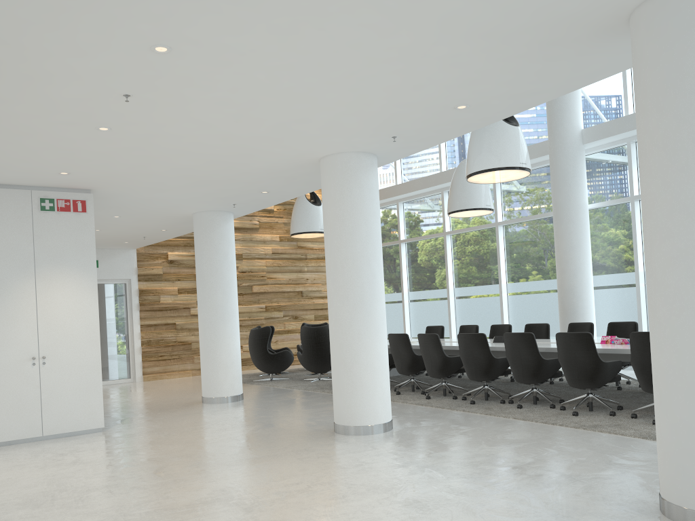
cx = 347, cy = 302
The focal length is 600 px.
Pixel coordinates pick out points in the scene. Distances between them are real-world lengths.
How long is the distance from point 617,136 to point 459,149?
4.33m

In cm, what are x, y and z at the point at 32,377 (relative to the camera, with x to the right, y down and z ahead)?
(-379, 91, 724)

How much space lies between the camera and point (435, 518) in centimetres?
383

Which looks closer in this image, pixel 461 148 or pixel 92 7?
pixel 92 7

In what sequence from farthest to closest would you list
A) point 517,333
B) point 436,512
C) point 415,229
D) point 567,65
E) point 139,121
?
1. point 415,229
2. point 517,333
3. point 139,121
4. point 567,65
5. point 436,512

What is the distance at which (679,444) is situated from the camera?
11.5ft

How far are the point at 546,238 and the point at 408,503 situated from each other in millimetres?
9872

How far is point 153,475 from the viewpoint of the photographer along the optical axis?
5.33 m

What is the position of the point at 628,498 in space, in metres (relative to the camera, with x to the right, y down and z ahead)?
(1.87, 1.31, 4.00)

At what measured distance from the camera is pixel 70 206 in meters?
7.56

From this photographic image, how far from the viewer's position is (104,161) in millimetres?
6445

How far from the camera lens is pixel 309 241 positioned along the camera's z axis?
54.6 ft

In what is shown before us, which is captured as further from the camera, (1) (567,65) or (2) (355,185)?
(2) (355,185)

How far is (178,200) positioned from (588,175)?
8041mm

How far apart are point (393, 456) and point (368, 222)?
257 cm

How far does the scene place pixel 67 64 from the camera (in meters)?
4.02

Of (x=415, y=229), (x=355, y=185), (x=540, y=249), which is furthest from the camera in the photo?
(x=415, y=229)

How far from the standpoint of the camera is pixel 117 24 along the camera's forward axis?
352 centimetres

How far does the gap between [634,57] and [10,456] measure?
685 cm

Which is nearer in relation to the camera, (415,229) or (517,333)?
(517,333)

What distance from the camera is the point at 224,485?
4.87m

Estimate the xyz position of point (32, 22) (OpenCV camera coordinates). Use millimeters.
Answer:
(-1800, -1600, 3444)

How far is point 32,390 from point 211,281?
3215 mm
